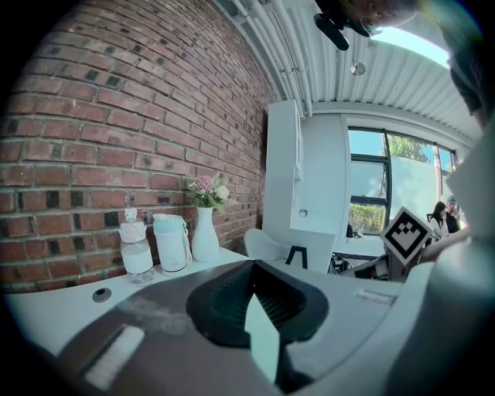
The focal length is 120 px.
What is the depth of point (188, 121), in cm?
39.0
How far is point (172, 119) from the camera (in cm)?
33.0
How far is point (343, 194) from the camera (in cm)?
164.2
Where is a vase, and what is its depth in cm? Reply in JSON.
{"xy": [205, 241], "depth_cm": 38.4}
